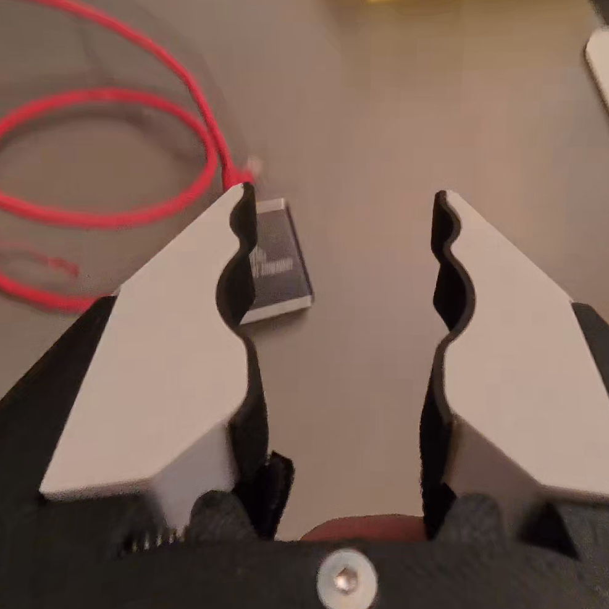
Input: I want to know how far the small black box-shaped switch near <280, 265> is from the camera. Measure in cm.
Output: The depth is 26.5 cm.
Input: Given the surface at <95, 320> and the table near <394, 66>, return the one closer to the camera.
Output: The surface at <95, 320>, it seems.
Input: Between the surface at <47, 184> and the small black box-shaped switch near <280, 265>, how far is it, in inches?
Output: I get 5.7 in.
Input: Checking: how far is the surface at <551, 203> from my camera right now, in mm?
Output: About 322 mm from the camera.
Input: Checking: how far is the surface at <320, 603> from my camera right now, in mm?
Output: I'd estimate 53 mm.
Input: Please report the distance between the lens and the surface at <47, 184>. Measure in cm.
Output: Its depth is about 29.3 cm.
